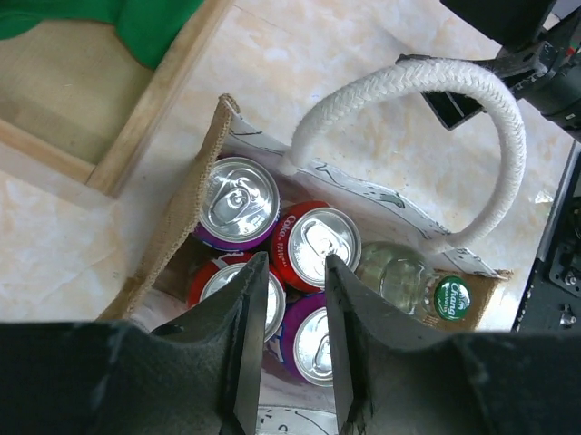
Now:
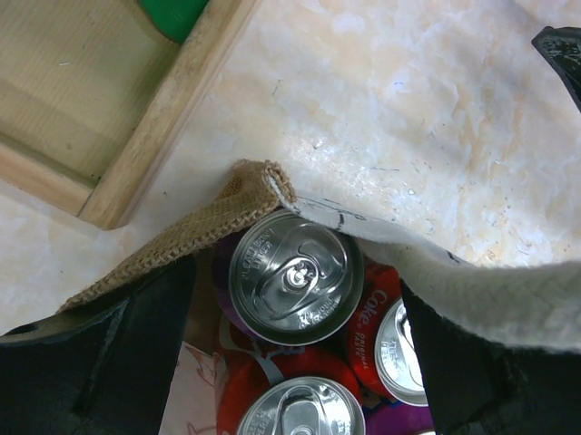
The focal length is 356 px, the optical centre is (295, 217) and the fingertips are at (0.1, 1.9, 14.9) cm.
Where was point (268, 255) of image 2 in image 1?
[218, 187]
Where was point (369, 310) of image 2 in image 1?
[285, 227]
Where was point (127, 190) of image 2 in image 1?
[120, 166]
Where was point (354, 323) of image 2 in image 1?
[276, 237]
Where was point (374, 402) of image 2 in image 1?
[295, 298]
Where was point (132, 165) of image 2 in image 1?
[123, 149]
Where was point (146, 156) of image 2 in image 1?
[133, 143]
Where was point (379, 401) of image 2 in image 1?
[298, 297]
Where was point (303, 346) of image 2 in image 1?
[242, 250]
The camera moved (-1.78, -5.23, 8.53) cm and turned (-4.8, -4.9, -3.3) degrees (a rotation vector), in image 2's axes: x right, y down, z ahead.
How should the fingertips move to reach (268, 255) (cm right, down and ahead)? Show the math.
Same point in image 1: (218, 187)
Lens distortion: small
With the camera's turn undone = (218, 187) rotated by (4.8, 4.9, 3.3) degrees = (251, 154)
Parallax in y = 154 - 255 = -101 px
Pixels from centre = 154 - 217 = -63 px
Depth = (focal length * move down - pixels from centre * move ahead) / parallax = (356 * (-5.23) - (-63) * 8.53) / (-101) = (-1861.88 - (-537.39)) / (-101) = -1324.49 / (-101) = 13.1 cm
Right of the camera = (x - centre x) * depth / focal length = (268 - 295) * 13.1 / 356 = -1.0 cm
Down from the camera = (y - centre y) * depth / focal length = (255 - 217) * 13.1 / 356 = 1.4 cm
Offset = (right, down, depth) - fingertips = (-1.0, 1.4, 13.1) - (0.1, 1.9, 14.9) = (-1.1, -0.5, -1.8) cm
If I closed now, would that point be between the fingertips? maybe
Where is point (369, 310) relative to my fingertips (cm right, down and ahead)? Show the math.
Same point in image 1: (285, 227)
Lens distortion: small
With the camera's turn undone = (285, 227) rotated by (4.8, 4.9, 3.3) degrees = (316, 197)
Parallax in y = 197 - 310 = -113 px
Pixels from centre = 197 - 217 = -20 px
Depth = (focal length * move down - pixels from centre * move ahead) / parallax = (356 * (-5.23) - (-20) * 8.53) / (-113) = (-1861.88 - (-170.6)) / (-113) = -1691.28 / (-113) = 15.0 cm
Right of the camera = (x - centre x) * depth / focal length = (369 - 295) * 15.0 / 356 = 3.1 cm
Down from the camera = (y - centre y) * depth / focal length = (310 - 217) * 15.0 / 356 = 3.9 cm
Offset = (right, down, depth) - fingertips = (3.1, 3.9, 15.0) - (0.1, 1.9, 14.9) = (3.0, 2.0, 0.1) cm
If I closed now, would that point be between the fingertips? maybe
